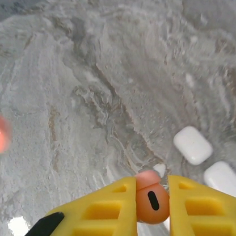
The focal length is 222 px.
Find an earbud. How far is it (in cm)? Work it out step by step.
Position in the image: (152, 202)
Edges: (151, 170), (153, 223)
Apparent size = √((153 − 151)² + (223 − 170)²) = 53 px
Actual size ≈ 2.0 cm
Distance = focal length × actual size / apparent size = 222 × 2.0 / 53 = 8.4 cm
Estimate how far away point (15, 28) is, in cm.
52.4
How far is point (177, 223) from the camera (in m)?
0.060
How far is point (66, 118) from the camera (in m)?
0.398
